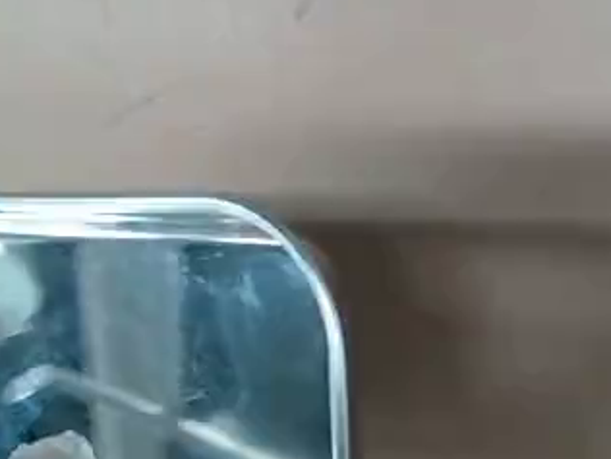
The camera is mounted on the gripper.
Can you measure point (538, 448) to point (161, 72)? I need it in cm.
Roughly 17.7 cm.
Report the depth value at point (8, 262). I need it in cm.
Roughly 22.5 cm.
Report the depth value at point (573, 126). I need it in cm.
Roughly 19.7 cm.
